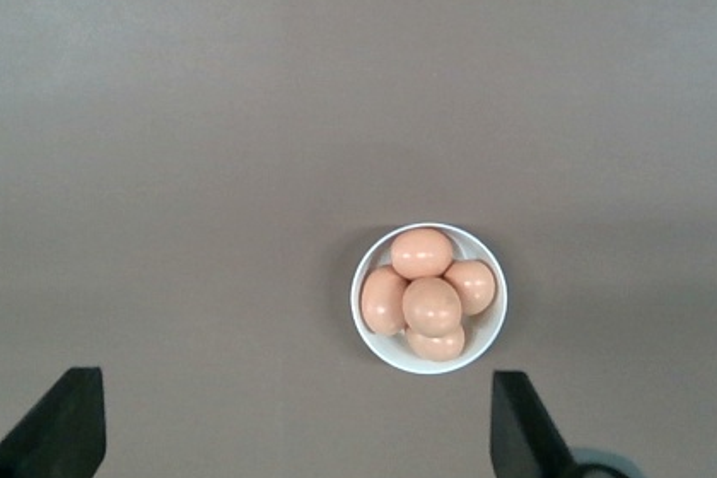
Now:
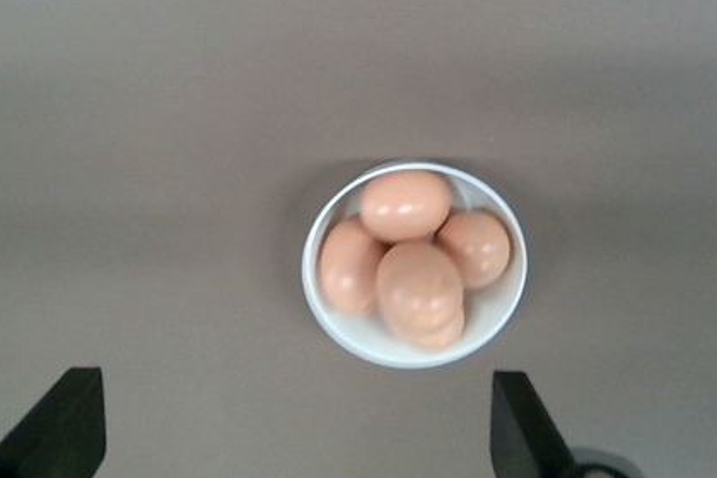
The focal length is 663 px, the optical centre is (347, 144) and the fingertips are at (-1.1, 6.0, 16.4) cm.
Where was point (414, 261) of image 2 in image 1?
[427, 288]
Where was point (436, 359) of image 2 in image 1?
[445, 367]
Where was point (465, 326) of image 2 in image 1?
[465, 345]
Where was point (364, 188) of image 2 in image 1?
[392, 242]
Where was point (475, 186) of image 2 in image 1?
[471, 242]
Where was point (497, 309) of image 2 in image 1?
[487, 332]
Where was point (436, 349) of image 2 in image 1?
[445, 359]
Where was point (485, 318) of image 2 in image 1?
[479, 338]
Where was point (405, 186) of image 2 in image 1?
[421, 239]
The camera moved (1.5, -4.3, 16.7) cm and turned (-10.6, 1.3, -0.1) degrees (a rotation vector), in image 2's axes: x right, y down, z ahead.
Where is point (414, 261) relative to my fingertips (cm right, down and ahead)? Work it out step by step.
Same point in image 1: (427, 288)
Lens distortion: small
Without the rotation = (427, 288) rotated by (10.6, -1.3, 0.1) degrees = (410, 163)
Parallax in y = 163 - 261 = -98 px
Pixels from centre = 163 - 144 = 19 px
Depth = (focal length * move down - pixels from centre * move ahead) / parallax = (663 * (-4.3) - 19 * 16.7) / (-98) = (-2850.9 - 317.3) / (-98) = -3168.2 / (-98) = 32.3 cm
Right of the camera = (x - centre x) * depth / focal length = (414 - 347) * 32.3 / 663 = 3.3 cm
Down from the camera = (y - centre y) * depth / focal length = (261 - 144) * 32.3 / 663 = 5.7 cm
Offset = (right, down, depth) - fingertips = (3.3, 5.7, 32.3) - (-1.1, 6.0, 16.4) = (4.4, -0.3, 15.9) cm
If I closed now, would that point be between the fingertips? no
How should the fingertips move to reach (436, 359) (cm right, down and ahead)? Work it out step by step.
Same point in image 1: (445, 367)
Lens distortion: small
Without the rotation = (445, 367) rotated by (10.6, -1.3, 0.1) degrees = (426, 237)
Parallax in y = 237 - 359 = -122 px
Pixels from centre = 237 - 144 = 93 px
Depth = (focal length * move down - pixels from centre * move ahead) / parallax = (663 * (-4.3) - 93 * 16.7) / (-122) = (-2850.9 - 1553.1) / (-122) = -4404 / (-122) = 36.1 cm
Right of the camera = (x - centre x) * depth / focal length = (436 - 347) * 36.1 / 663 = 4.8 cm
Down from the camera = (y - centre y) * depth / focal length = (359 - 144) * 36.1 / 663 = 11.7 cm
Offset = (right, down, depth) - fingertips = (4.8, 11.7, 36.1) - (-1.1, 6.0, 16.4) = (5.9, 5.7, 19.7) cm
If I closed now, would that point be between the fingertips? no
